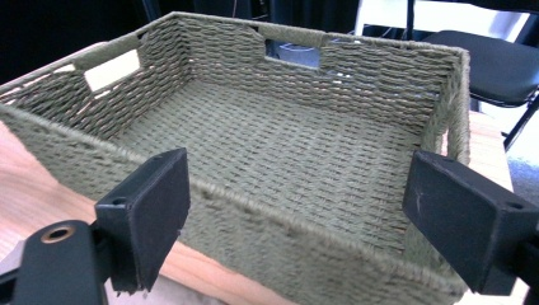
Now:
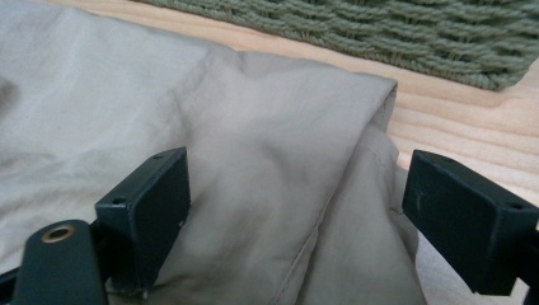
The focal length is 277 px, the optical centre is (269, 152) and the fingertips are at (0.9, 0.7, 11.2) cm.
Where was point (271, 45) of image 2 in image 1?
[231, 283]
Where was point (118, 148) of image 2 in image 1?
out of view
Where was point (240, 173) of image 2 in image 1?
out of view
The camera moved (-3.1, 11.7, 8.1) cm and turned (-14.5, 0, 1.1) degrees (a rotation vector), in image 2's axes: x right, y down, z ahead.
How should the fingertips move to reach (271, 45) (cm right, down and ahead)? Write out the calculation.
Match in image 1: (231, 283)
Lens distortion: small
Without the rotation = (231, 283) rotated by (14.5, 0, -1.1) degrees = (236, 206)
Shift in y = 206 - 45 = 161 px
Pixels from centre = 206 - 152 = 54 px
Depth = (focal length * move down - pixels from centre * move ahead) / shift = (277 * 11.7 - 54 * 8.1) / 161 = (3240.9 - 437.4) / 161 = 2803.5 / 161 = 17.4 cm
Right of the camera = (x - centre x) * depth / focal length = (271 - 269) * 17.4 / 277 = 0.1 cm
Down from the camera = (y - centre y) * depth / focal length = (45 - 152) * 17.4 / 277 = -6.7 cm
From the fingertips = (right, down, depth) - fingertips = (0.1, -6.7, 17.4) - (0.9, 0.7, 11.2) = (-0.8, -7.4, 6.2) cm
Between the fingers? no
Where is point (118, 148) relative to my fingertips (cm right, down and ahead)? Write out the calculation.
Match in image 1: out of view, so can't triangulate
Depth by eye: about 12.2 cm
Right of the camera = (x - centre x) * depth / focal length = (118 - 269) * 12.2 / 277 = -6.7 cm
Down from the camera = (y - centre y) * depth / focal length = (148 - 152) * 12.2 / 277 = -0.2 cm
From the fingertips = (right, down, depth) - fingertips = (-6.7, -0.2, 12.2) - (0.9, 0.7, 11.2) = (-7.6, -0.9, 1.0) cm
Between the fingers? no
